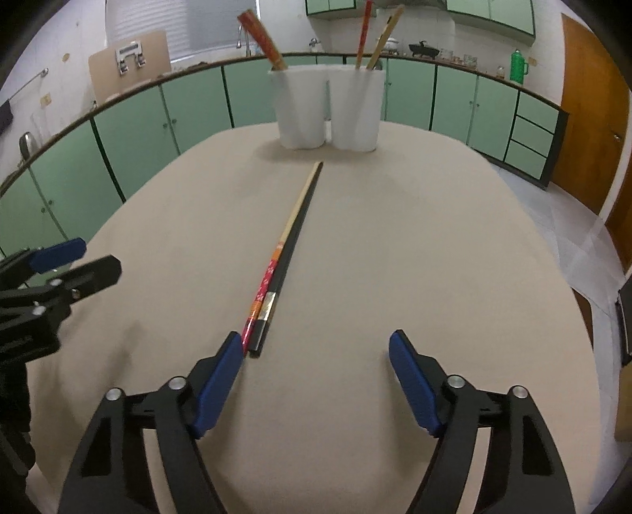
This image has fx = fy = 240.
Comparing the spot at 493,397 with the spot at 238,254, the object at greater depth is the spot at 238,254.
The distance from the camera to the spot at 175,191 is 10.4 inches.
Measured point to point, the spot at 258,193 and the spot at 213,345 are 6.4 inches apart.
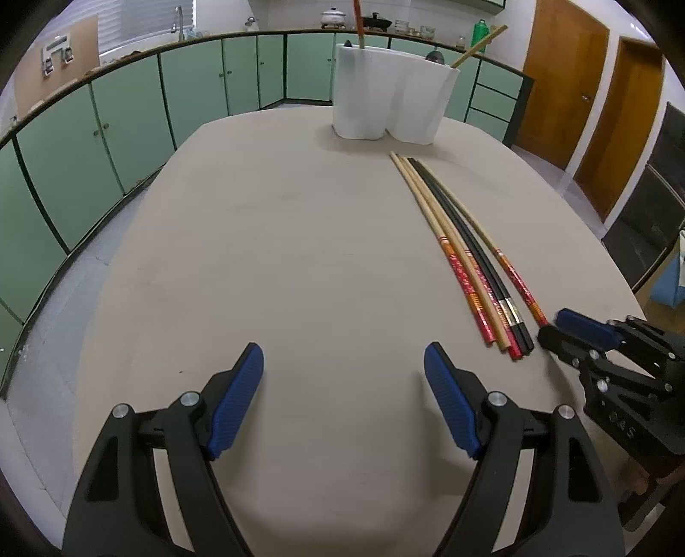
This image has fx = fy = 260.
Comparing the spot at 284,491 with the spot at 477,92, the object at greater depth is the spot at 477,92.
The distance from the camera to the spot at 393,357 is 5.1 inches.
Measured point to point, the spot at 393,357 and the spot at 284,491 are 3.4 inches apart.
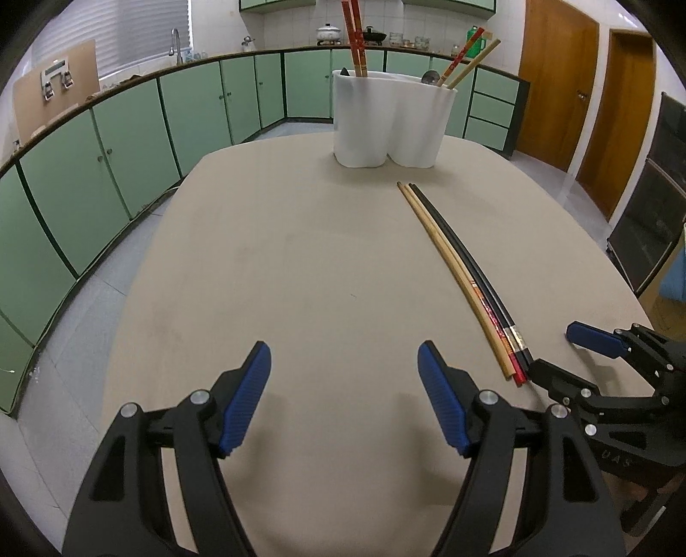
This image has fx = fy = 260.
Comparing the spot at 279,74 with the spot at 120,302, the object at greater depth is the spot at 279,74.
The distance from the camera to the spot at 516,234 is 9.3 inches.
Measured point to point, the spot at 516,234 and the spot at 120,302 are 47.3 inches apart.
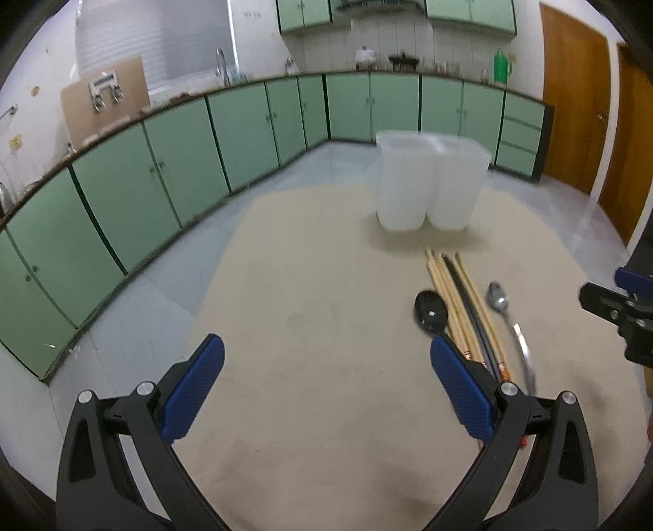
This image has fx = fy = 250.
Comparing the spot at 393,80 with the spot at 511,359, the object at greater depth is the spot at 393,80.
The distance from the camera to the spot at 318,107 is 80.6 inches.
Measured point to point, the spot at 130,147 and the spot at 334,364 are 52.1 inches apart.
